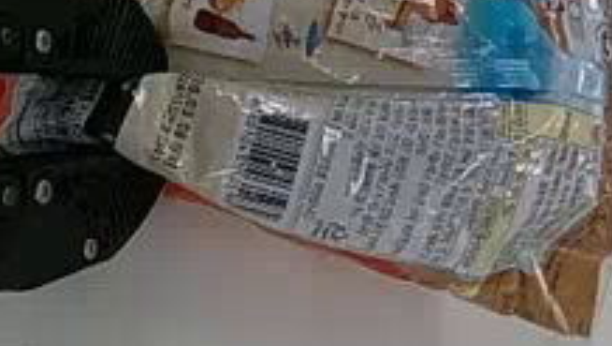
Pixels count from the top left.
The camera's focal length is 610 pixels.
Input: What's the range from the camera to the surface at (108, 274)?
A: 12 inches
B: 8 inches
Output: B: 8 inches
Input: Does the surface at (116, 327) lie beyond 20 inches of the camera?
A: Yes
B: No
Output: B: No
Input: What's the distance from my viewpoint to the surface at (102, 282)?
A: 8 inches
B: 4 inches
C: 14 inches
D: 26 inches
Output: A: 8 inches
Input: How far off is the surface at (310, 282) from the surface at (172, 282)? Roughly is fine.
Output: 2 inches.
Input: Is the surface at (310, 282) more in the foreground than the surface at (29, 344)?
A: Yes
B: No
Output: B: No
Input: Find out if the surface at (80, 316) is farther than 5 inches from the camera
A: Yes
B: No
Output: A: Yes
Input: How far is the surface at (108, 274) from the surface at (29, 344)?
A: 1 inch
B: 2 inches
Output: A: 1 inch
Input: Please tell me the depth of the surface at (172, 282) as seen from the camera.
A: 8 inches
B: 6 inches
C: 4 inches
Output: A: 8 inches
